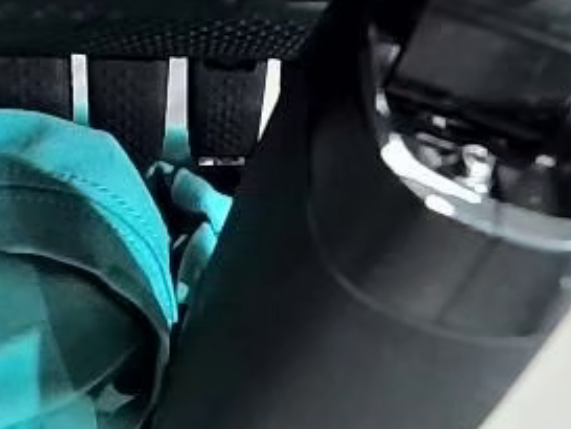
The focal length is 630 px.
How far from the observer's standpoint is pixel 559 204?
66 millimetres

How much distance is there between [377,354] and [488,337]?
0.012 meters

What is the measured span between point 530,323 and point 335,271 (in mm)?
20

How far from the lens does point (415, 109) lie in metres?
0.070

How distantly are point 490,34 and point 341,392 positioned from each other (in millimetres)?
43

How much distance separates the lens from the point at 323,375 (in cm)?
7.6

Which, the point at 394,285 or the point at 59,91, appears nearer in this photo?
the point at 394,285

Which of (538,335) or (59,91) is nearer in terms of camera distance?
(538,335)

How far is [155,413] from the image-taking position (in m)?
0.098

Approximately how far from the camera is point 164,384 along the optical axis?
9.7 centimetres

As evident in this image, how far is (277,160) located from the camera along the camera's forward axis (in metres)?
0.073

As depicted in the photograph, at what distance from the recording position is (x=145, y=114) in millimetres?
134

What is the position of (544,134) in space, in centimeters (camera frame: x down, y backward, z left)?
(-0.9, -7.1, -2.7)

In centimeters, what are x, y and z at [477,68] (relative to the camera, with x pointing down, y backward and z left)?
(-1.5, -6.8, -2.0)

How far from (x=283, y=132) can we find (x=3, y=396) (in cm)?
5.7

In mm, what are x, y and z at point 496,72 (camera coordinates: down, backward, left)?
(-15, -68, -22)

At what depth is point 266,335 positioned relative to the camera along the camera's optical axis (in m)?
0.077

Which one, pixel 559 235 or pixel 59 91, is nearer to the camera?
pixel 559 235

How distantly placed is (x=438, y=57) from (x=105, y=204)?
0.056 meters

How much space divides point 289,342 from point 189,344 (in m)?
0.020

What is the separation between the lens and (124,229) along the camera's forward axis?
0.097 metres
